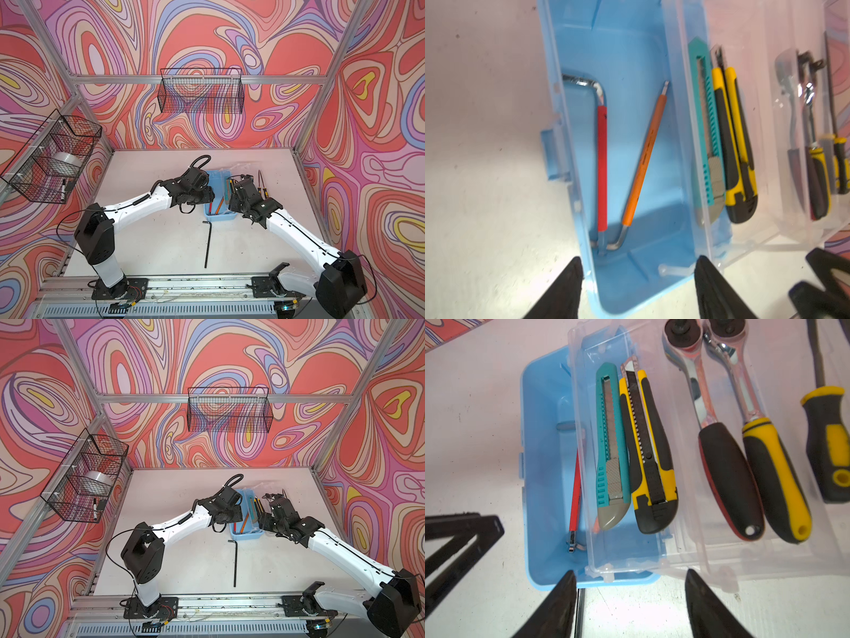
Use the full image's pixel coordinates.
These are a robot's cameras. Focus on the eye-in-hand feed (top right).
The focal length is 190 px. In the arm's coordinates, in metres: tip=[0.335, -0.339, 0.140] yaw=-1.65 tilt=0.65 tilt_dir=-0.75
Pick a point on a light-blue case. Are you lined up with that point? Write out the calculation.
Light-blue case: at (629, 72)
Spot straight below the gripper: (586, 215)
Offset right in the image ≈ 0.049 m
Offset up in the image ≈ 0.159 m
Image right, in the arm's axes = (cos(yaw), sin(yaw)) = (cos(-1.65), sin(-1.65)) = (-0.079, -0.997)
Image up, in the arm's axes = (-sin(yaw), cos(yaw)) = (0.997, -0.079)
Move = offset right × image right + offset up × image up = 0.049 × (-0.079, -0.997) + 0.159 × (0.997, -0.079) = (0.155, -0.061) m
Target = tip + move = (0.335, -0.339) + (0.155, -0.061) = (0.490, -0.400) m
Length of the move = √(0.155² + (-0.061)²) = 0.167 m
Lined up (within 0.02 m)? 0.167 ≥ 0.02, so no
